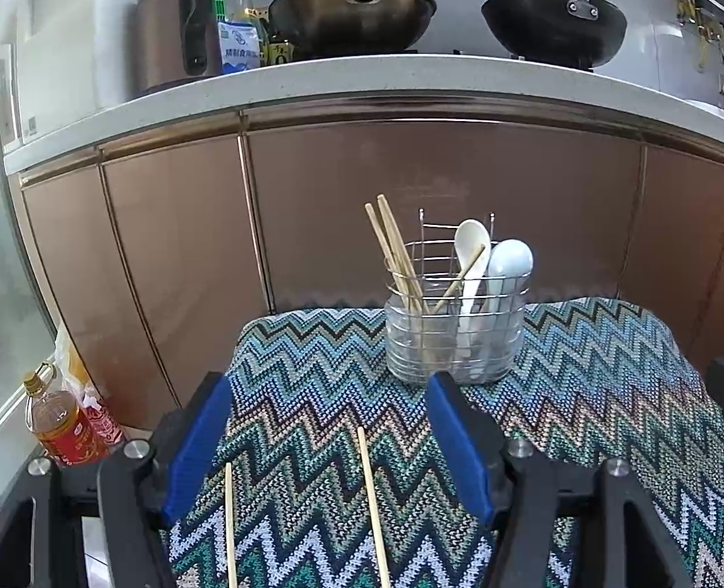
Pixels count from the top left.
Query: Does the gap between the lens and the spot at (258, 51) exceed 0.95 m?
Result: No
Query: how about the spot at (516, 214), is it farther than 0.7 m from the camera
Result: No
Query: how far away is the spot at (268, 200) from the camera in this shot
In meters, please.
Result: 0.457 m
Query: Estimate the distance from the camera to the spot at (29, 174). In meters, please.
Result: 0.438 m
